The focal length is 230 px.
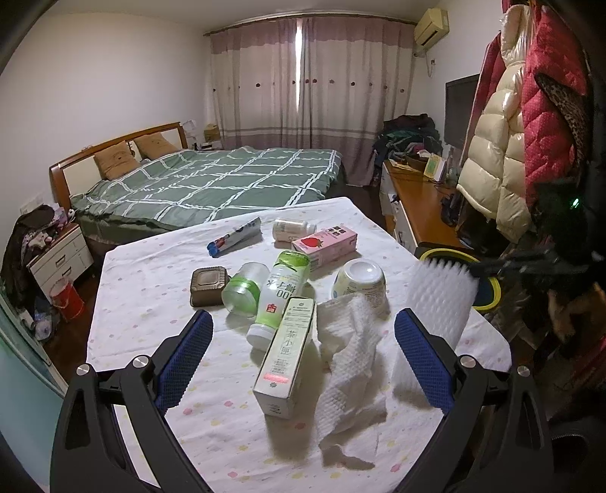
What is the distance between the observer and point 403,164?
1.893m

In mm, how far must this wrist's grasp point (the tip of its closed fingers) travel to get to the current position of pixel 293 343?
86

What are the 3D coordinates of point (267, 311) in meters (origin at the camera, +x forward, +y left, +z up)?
(0.270, 0.040, -0.073)

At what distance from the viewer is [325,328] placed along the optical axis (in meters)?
0.232

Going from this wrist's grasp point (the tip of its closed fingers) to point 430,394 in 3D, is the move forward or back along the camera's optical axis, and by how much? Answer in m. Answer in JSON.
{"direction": "back", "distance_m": 0.061}

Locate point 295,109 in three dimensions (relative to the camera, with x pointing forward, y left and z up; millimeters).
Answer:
(2718, 77, 1884)

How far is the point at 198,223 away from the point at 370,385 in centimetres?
97.0

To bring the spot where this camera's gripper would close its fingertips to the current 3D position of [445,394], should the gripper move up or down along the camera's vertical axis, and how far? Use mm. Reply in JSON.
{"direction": "down", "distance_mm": 18}

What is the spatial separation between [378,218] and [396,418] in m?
2.237

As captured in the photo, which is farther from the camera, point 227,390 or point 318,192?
point 318,192

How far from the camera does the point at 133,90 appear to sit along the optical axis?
5.294 feet

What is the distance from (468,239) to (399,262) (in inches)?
24.66

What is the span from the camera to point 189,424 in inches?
6.91

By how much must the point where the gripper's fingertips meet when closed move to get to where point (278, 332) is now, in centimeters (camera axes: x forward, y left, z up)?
(8.2, 2.1, -4.4)

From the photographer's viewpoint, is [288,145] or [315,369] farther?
[288,145]

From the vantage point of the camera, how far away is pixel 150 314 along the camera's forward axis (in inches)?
11.92

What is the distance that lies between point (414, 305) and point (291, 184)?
3.704 ft

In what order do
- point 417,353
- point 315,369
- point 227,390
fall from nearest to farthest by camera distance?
point 417,353 → point 227,390 → point 315,369

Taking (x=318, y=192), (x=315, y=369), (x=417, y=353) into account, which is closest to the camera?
(x=417, y=353)

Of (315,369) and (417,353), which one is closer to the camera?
(417,353)

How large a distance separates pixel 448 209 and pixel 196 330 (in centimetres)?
120.6

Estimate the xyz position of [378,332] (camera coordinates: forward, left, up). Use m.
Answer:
(0.287, -0.104, -0.109)

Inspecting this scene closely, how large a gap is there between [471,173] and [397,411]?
29.65 inches

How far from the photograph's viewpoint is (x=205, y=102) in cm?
286.7

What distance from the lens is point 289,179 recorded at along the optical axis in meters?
1.352

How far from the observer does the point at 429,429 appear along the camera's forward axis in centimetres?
16.6

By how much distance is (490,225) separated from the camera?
1.820 feet
